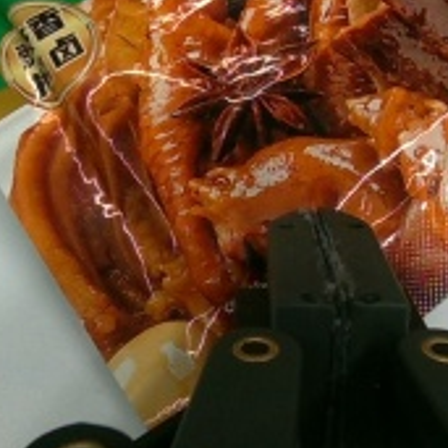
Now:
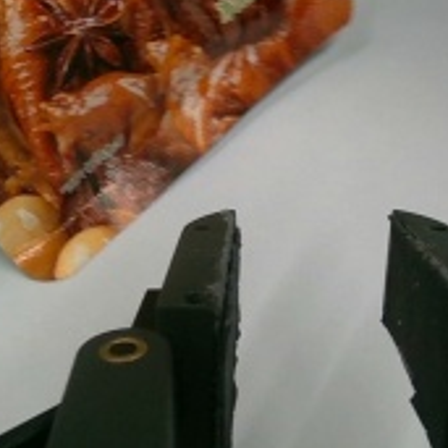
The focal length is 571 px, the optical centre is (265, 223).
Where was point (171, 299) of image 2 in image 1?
on the gripper
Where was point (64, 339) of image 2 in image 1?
out of view
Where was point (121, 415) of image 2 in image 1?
on the gripper
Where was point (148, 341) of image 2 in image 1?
on the gripper
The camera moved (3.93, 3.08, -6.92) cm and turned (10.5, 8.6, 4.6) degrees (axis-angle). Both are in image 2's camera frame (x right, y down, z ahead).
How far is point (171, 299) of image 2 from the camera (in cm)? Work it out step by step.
In image 1: it moves with the camera, so can't triangulate
Depth: about 7.5 cm
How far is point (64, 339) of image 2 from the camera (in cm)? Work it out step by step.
In image 1: out of view, so can't triangulate
Depth: about 16.3 cm
